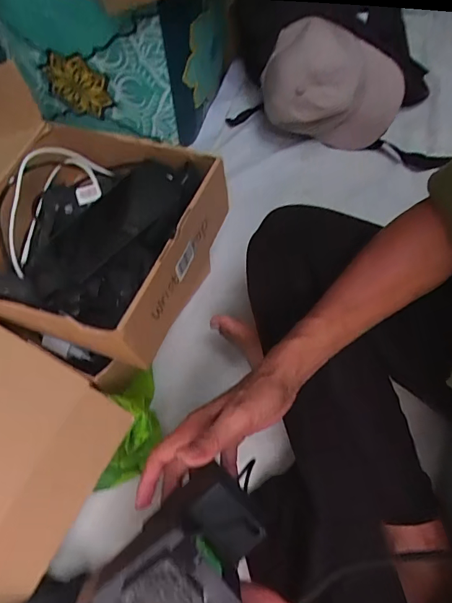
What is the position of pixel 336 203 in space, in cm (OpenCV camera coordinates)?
(21.1, -18.7, 82.6)

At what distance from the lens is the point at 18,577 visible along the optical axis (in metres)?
0.433

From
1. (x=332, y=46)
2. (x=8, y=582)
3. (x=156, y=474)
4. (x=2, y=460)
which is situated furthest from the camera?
(x=332, y=46)

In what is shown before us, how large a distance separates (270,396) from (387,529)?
0.741ft

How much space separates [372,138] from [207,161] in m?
0.479

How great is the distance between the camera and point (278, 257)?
54.7 centimetres

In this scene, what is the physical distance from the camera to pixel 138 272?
514mm

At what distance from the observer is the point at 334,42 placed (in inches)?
29.98

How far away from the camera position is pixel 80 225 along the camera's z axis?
601 millimetres

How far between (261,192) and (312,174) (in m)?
0.103

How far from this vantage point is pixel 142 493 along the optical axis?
1.166 ft

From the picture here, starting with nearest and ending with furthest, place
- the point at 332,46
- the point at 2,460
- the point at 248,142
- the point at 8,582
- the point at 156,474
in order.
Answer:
the point at 156,474, the point at 8,582, the point at 2,460, the point at 332,46, the point at 248,142

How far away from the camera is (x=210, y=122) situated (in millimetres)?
887

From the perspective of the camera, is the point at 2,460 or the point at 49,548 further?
the point at 2,460

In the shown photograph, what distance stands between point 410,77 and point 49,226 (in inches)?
27.72

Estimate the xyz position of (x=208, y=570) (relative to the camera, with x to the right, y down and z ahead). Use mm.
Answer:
(-11, 179, 288)

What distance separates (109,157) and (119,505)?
0.455m

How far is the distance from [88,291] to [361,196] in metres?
0.562

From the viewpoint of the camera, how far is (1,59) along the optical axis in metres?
0.765

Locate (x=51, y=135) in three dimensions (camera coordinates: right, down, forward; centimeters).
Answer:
(-23.7, -22.5, 58.8)

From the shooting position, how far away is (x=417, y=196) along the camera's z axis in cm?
82.5

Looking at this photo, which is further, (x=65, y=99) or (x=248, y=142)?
(x=248, y=142)

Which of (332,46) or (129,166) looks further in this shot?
(332,46)
